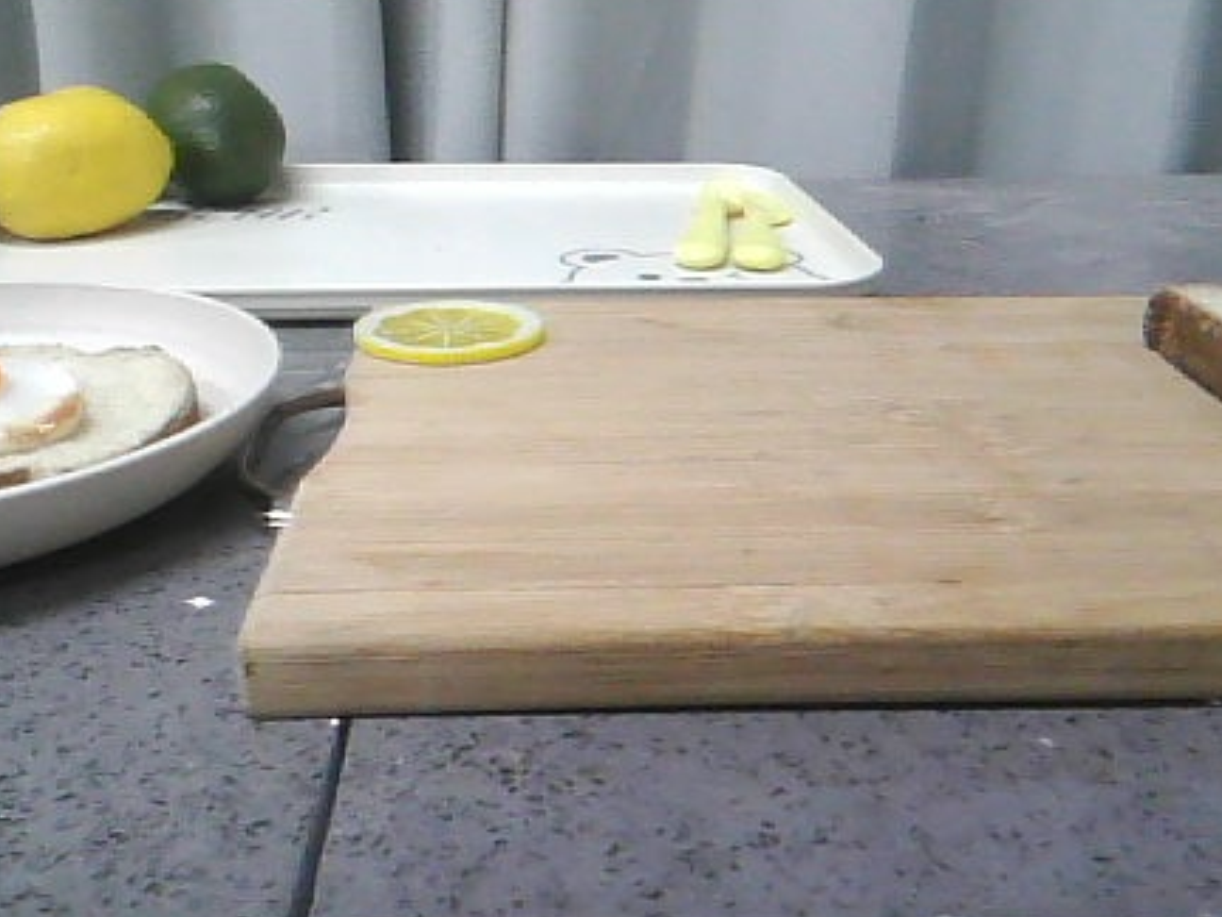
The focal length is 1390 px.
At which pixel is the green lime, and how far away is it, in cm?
(224, 125), 65.6 cm
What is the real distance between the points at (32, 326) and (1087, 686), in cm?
34.0
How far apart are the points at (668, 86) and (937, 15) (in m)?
0.160
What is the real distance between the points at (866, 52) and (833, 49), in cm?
2.0
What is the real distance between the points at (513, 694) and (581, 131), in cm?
60.4
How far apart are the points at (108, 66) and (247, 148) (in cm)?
16.9
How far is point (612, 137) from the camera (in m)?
0.819
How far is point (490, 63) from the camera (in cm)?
76.8
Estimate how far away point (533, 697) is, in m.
0.259
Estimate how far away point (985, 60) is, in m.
0.857
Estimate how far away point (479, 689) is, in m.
0.258
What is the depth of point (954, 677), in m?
0.260
